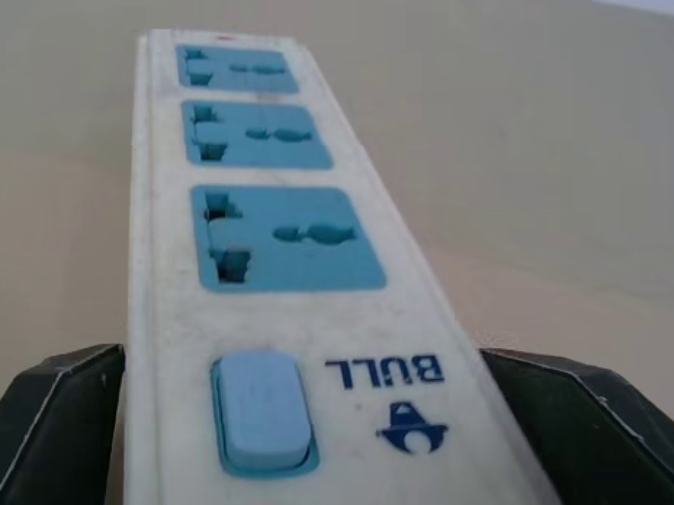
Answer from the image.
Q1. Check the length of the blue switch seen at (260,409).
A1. 0.018 metres.

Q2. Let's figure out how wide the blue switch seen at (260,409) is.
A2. 0.012 metres.

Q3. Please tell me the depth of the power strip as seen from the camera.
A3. 0.074 metres.

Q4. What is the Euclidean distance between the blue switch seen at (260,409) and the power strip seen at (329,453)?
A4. 0.010 metres.

